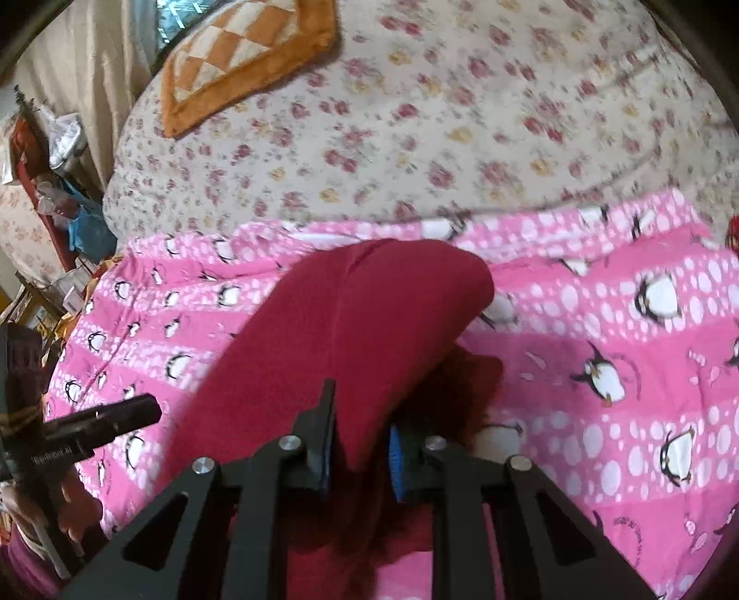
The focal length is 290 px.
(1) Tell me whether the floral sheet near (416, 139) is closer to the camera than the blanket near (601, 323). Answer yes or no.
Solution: no
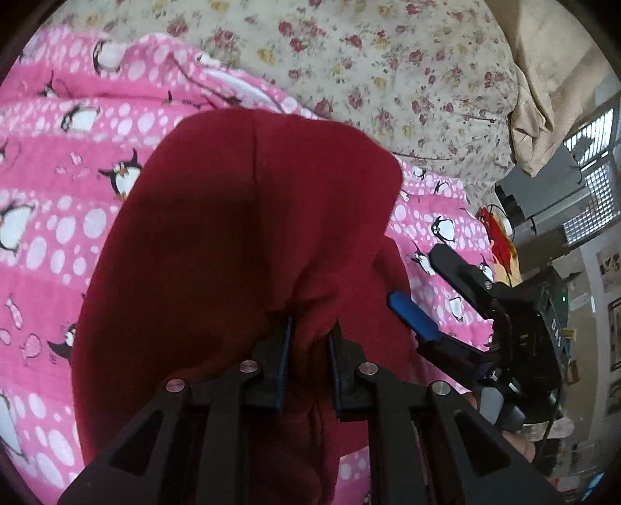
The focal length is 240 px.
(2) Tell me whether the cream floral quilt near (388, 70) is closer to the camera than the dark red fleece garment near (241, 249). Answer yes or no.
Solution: no
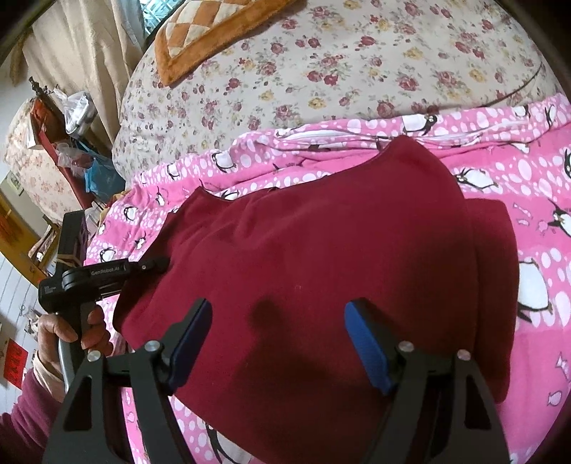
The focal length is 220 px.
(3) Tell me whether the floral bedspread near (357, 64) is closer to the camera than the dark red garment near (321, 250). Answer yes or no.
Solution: no
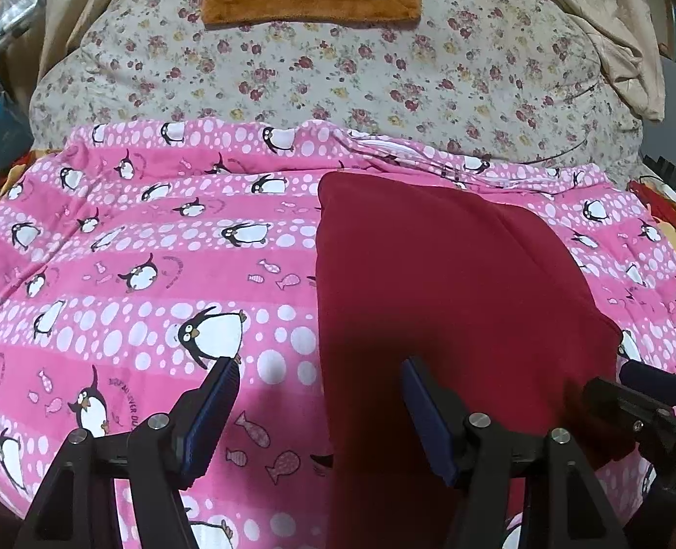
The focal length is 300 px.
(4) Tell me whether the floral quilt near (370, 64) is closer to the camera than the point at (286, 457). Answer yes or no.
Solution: no
